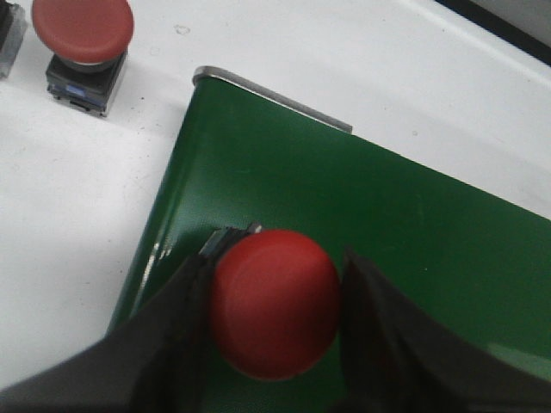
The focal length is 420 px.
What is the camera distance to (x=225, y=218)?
0.187 meters

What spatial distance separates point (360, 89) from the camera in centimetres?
30.6

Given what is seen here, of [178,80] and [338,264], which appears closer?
[338,264]

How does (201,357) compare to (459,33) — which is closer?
(201,357)

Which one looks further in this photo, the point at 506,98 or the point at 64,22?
the point at 506,98

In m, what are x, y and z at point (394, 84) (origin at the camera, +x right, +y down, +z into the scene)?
(0.088, -0.078, 0.318)

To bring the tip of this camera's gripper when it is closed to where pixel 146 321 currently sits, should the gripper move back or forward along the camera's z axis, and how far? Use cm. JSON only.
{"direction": "back", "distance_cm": 3.8}

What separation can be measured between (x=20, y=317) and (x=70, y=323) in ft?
0.076

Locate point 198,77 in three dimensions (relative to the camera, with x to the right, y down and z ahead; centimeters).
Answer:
(-3.6, -5.2, 19.9)

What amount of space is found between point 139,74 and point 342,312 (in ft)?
0.650

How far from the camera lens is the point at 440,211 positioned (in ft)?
0.756

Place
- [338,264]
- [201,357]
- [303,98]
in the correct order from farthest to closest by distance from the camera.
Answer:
[303,98] > [338,264] > [201,357]

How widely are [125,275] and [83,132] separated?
8.2 centimetres

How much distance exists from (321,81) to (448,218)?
0.417 feet

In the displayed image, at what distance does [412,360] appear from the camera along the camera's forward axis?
6.5cm

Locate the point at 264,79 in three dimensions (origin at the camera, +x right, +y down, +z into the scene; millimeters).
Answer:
(-8, -72, 280)

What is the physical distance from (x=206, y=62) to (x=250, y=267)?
19.2 cm

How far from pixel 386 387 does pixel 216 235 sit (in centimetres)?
10.0

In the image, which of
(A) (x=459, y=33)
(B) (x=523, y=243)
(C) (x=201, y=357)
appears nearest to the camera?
(C) (x=201, y=357)

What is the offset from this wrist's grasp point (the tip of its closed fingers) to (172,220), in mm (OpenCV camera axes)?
(-43, -20, 63)

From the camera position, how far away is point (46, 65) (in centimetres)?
23.3

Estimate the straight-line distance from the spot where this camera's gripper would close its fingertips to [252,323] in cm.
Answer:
1.4

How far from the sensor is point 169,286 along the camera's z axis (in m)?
0.094

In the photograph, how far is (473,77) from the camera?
1.144ft

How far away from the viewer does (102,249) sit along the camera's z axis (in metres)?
0.230

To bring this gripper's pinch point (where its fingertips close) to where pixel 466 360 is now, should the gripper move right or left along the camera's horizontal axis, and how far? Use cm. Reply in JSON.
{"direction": "right", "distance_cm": 2.9}

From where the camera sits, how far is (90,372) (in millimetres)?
61
